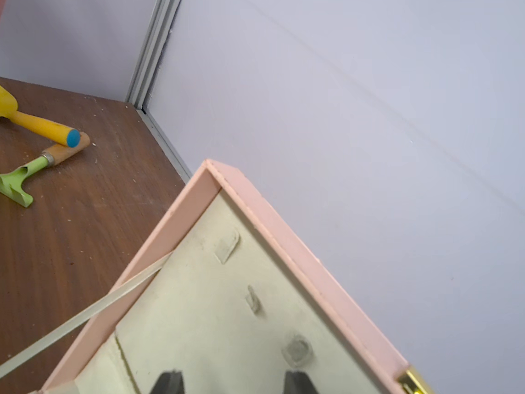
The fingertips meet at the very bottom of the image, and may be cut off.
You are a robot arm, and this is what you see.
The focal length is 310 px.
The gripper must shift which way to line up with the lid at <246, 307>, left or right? right
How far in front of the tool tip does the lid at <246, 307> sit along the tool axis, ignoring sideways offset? 4.4 centimetres
